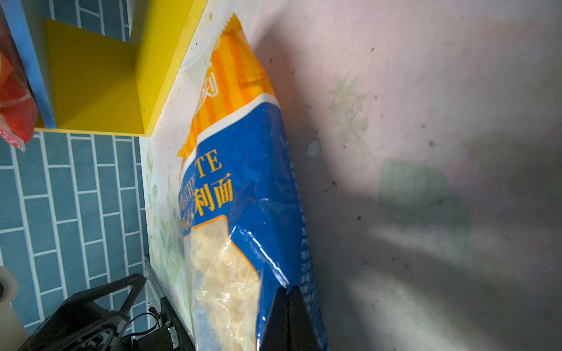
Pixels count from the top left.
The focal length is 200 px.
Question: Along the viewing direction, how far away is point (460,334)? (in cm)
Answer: About 8.5 centimeters.

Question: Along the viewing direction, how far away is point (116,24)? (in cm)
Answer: About 51.3 centimeters.

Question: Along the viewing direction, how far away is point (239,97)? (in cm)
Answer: About 11.8 centimeters.

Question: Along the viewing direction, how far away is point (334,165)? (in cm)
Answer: About 12.0 centimeters.

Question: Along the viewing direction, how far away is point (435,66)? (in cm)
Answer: About 8.3 centimeters.

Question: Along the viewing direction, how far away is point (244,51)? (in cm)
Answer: About 12.1 centimeters.

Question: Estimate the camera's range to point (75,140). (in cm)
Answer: About 48.0 centimeters.

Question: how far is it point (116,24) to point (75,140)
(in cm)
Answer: About 29.7 centimeters.

